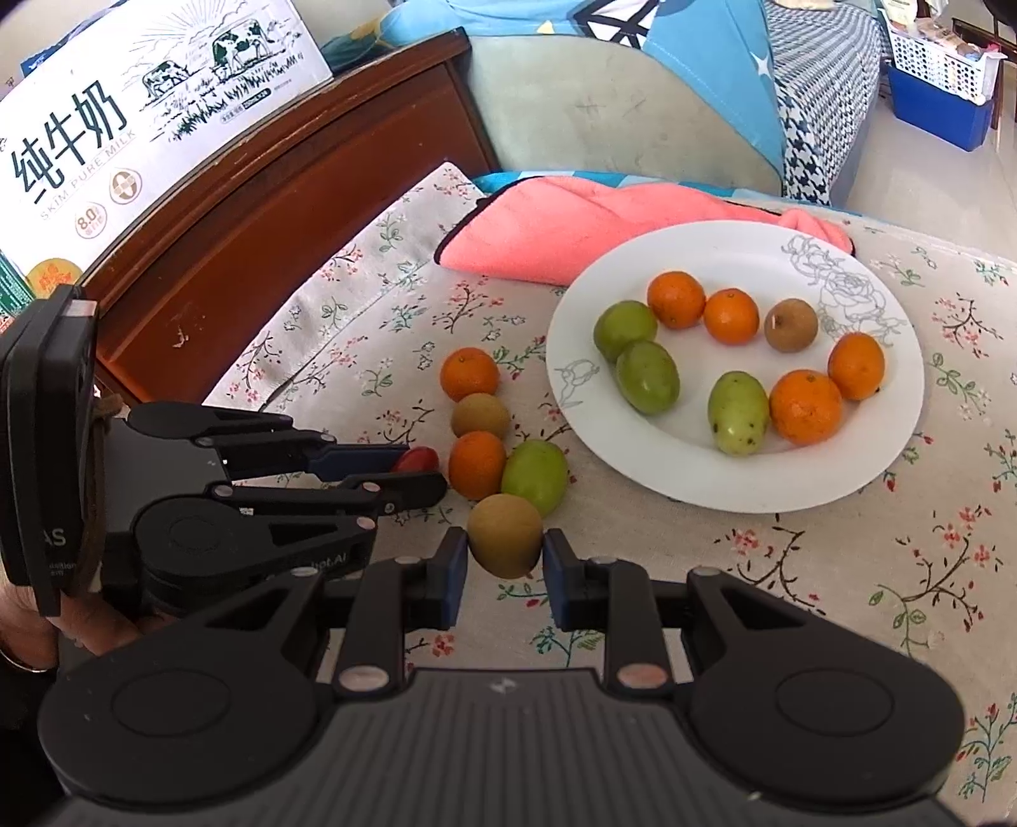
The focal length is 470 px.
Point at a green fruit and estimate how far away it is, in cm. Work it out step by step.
Position in the image: (536, 476)
Opposite edges: (508, 456), (566, 493)
Apparent size = √((566 − 508)² + (493 − 456)²) = 69 px
Physical size ≈ 3.0 cm
Depth = focal length × physical size / apparent size = 470 × 3.0 / 69 = 20.4 cm
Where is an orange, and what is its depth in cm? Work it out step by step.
Position in the image: (477, 464)
Opposite edges: (469, 500), (483, 431)
Apparent size = √((483 − 469)² + (500 − 431)²) = 70 px
Physical size ≈ 3.3 cm
Depth = focal length × physical size / apparent size = 470 × 3.3 / 70 = 22.2 cm
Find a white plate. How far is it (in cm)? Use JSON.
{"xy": [890, 445], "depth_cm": 15.3}
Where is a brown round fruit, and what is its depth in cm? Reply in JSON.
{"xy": [505, 534], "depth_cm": 13.7}
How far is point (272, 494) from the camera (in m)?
0.160
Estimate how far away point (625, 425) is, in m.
0.210
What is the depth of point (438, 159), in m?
0.438
